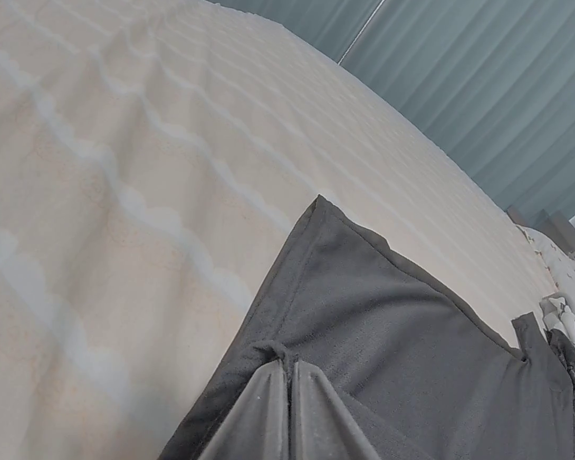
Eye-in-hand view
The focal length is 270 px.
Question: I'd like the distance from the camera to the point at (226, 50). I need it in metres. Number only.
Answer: 0.417

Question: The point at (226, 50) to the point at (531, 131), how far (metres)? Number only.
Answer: 1.625

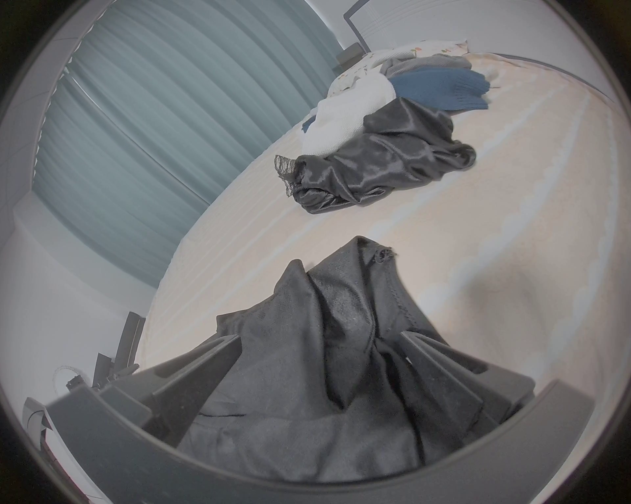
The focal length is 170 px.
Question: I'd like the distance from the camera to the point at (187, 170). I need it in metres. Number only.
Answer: 1.122

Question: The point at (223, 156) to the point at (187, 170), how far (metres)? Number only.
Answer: 0.339

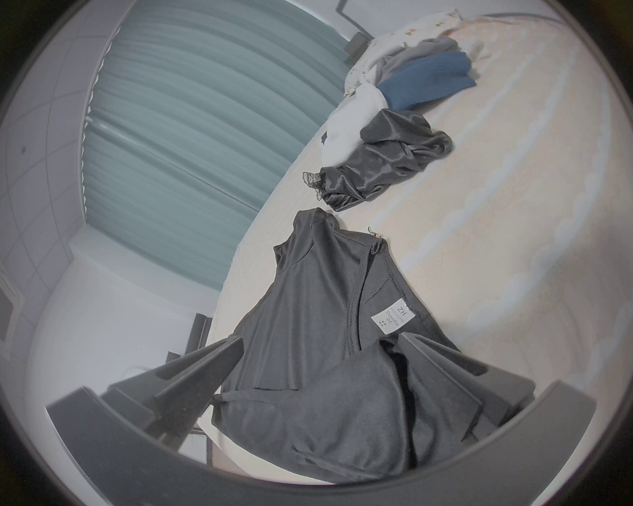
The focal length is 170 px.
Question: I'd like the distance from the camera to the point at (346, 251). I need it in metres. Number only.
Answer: 0.217

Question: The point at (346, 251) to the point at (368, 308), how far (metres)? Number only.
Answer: 0.080

